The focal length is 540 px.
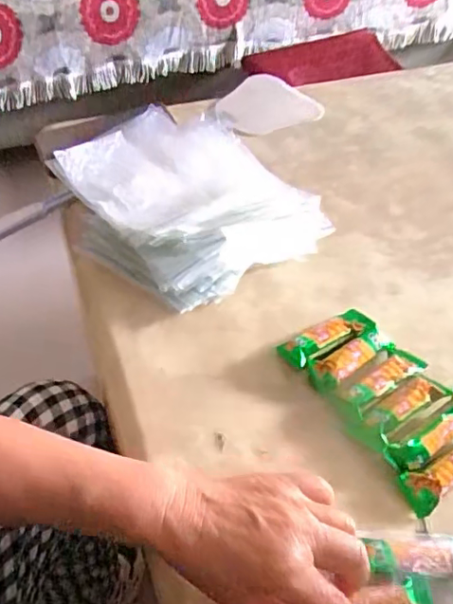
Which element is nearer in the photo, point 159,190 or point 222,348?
point 222,348

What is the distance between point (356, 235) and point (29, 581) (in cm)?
45.8

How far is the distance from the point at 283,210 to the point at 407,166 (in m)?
0.236

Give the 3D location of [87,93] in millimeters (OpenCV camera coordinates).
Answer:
(-300, -440, 1168)

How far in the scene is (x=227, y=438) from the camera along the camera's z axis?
1.400ft

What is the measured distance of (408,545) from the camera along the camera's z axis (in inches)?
14.52

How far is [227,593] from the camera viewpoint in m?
0.313

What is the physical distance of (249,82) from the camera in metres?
0.744

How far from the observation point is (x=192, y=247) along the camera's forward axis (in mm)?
480

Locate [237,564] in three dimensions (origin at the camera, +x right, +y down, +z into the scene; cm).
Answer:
(0.6, 15.0, 30.1)

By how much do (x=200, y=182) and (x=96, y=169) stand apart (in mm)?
107

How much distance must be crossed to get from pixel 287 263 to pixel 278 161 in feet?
0.540

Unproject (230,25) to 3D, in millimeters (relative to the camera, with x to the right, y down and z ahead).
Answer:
(3, -583, 1204)

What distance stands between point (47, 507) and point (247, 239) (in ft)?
0.935

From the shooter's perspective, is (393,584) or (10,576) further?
(10,576)

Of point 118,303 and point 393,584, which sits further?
point 118,303

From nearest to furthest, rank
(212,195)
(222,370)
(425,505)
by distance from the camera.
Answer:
(425,505), (222,370), (212,195)

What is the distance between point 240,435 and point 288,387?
0.205 feet

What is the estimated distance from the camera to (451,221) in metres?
0.607

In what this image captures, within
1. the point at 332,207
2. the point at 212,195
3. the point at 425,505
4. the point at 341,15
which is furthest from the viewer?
the point at 341,15

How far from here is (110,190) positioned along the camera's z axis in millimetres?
528

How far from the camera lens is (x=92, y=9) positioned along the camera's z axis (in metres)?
1.093

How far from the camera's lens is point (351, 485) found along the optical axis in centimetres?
41.1
